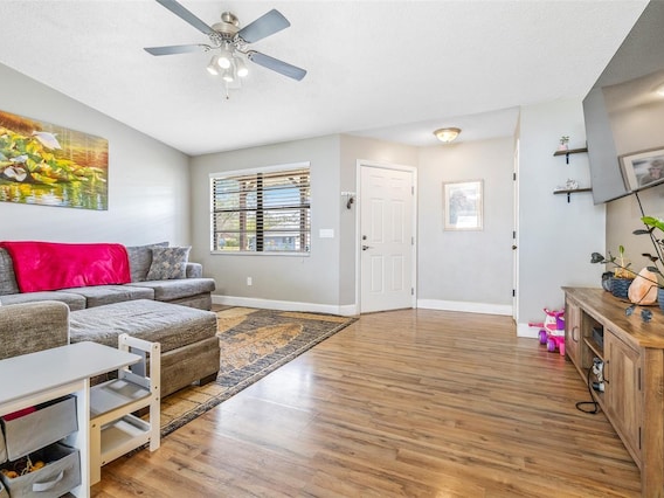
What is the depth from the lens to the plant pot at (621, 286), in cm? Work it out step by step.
Edges: (608, 282), (631, 282)
Actual span parallel to the image plane ≈ 15.7 cm
Span in the image = 631 − 608 = 23 px
Focal length ≈ 330 px
Depth = focal length × actual span / span in the image = 330 × 15.7 / 23 = 225.3 cm
